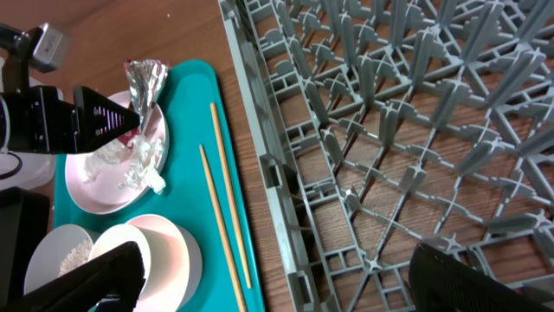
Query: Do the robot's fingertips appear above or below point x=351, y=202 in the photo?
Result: below
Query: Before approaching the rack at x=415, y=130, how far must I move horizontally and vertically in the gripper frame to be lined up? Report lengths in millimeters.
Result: right by 148 millimeters, down by 28 millimeters
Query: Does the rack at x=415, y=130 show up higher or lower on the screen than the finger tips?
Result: higher
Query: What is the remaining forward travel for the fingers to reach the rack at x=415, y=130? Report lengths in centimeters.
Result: 20.9 centimeters
